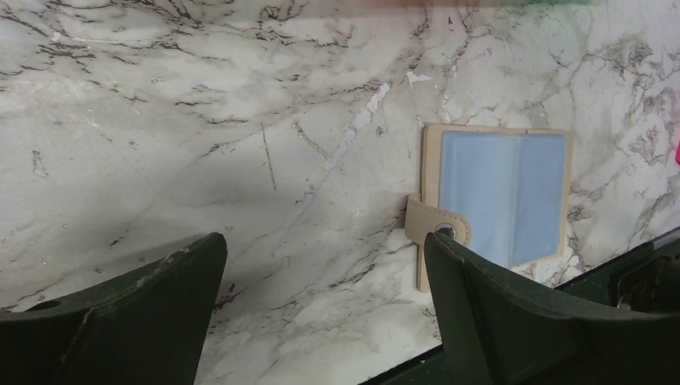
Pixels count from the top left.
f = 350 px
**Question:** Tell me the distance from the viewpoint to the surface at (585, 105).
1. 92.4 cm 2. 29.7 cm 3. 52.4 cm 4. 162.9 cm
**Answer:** 2.

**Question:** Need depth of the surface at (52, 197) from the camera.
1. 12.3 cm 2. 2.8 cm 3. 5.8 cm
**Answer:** 1.

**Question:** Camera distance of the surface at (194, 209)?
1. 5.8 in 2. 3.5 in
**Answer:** 1.

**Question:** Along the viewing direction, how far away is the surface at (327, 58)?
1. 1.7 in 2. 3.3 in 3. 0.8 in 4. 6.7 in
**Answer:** 4.

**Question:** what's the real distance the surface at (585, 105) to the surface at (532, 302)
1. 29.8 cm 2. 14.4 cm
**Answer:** 1.

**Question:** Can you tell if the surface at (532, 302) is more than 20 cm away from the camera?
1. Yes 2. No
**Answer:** 2.

